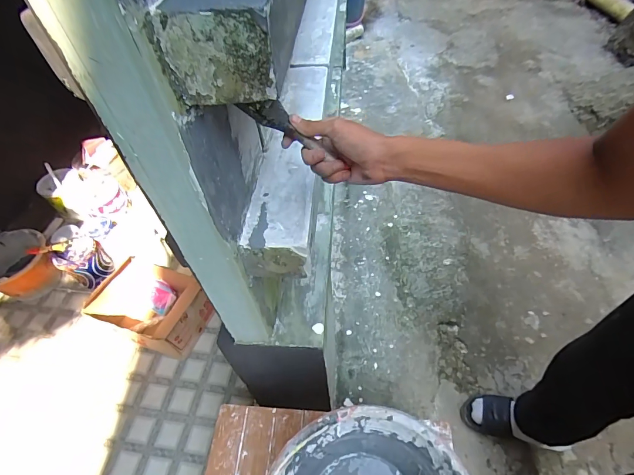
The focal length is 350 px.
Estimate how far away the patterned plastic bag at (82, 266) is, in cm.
146.0
